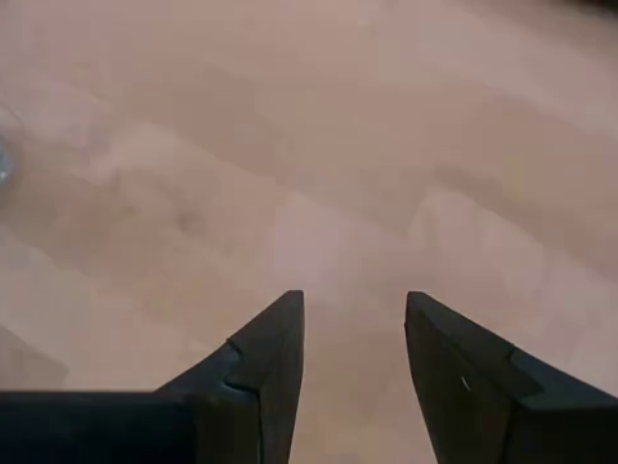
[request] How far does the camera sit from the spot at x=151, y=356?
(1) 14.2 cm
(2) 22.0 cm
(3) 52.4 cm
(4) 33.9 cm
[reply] 2
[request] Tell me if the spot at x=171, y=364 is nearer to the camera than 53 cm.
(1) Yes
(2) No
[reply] 1
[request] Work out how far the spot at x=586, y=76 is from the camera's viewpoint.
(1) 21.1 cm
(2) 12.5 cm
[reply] 1
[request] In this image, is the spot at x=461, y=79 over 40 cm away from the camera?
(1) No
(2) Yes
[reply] 1
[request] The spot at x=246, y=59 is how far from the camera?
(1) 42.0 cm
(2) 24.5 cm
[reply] 2
